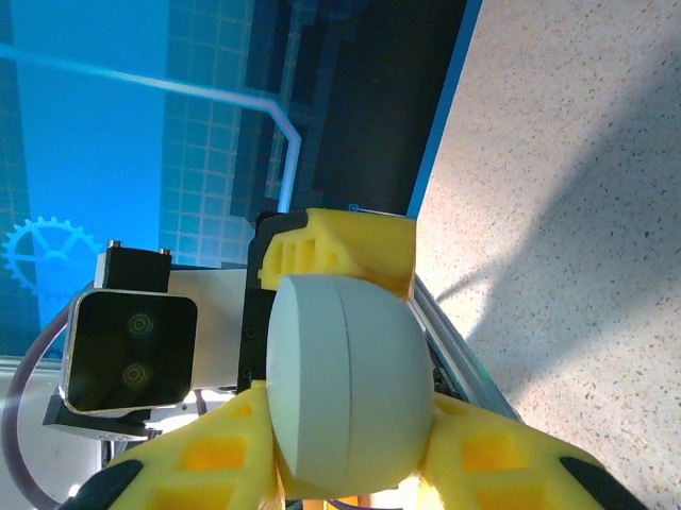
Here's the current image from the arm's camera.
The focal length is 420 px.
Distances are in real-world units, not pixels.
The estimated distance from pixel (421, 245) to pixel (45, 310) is 651 mm.
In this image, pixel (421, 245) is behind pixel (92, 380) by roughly 499 mm.
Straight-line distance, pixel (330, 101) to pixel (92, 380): 586 mm.
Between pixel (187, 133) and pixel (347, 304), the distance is 637 mm.
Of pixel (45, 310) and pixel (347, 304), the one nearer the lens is pixel (347, 304).
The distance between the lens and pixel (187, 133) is 632 mm.
